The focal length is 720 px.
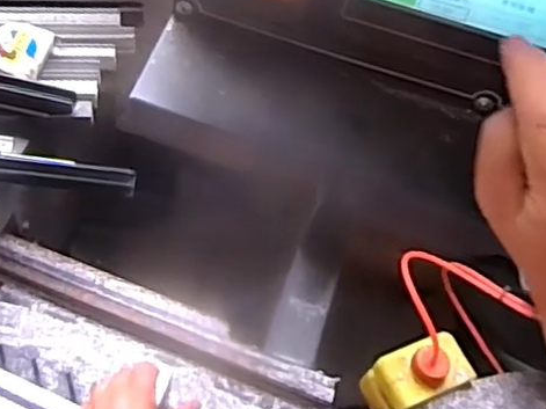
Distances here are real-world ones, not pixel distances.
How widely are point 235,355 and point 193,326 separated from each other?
6.1cm

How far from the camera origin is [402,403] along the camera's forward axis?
2.737 feet

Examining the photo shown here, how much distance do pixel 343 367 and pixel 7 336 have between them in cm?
39.4

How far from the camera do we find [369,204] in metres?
0.875

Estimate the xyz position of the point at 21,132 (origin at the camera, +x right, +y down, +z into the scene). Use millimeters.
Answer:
(-288, -82, 795)

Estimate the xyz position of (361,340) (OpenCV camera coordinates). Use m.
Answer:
(0.100, 0.159, 0.888)

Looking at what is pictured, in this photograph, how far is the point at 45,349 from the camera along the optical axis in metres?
0.804

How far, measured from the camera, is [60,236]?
1091 millimetres

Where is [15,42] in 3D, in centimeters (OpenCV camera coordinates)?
(-29.4, -18.5, 78.9)

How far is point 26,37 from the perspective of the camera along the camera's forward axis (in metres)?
0.793

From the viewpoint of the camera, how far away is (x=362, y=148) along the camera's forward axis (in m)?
0.869

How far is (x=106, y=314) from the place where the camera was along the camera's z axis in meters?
0.824

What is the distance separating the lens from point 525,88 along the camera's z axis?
0.322m

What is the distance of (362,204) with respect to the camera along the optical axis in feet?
2.871

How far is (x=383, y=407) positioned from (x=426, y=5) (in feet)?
1.907

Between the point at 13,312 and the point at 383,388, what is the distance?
43.4 centimetres

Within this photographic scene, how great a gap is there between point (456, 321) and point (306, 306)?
16.9 cm
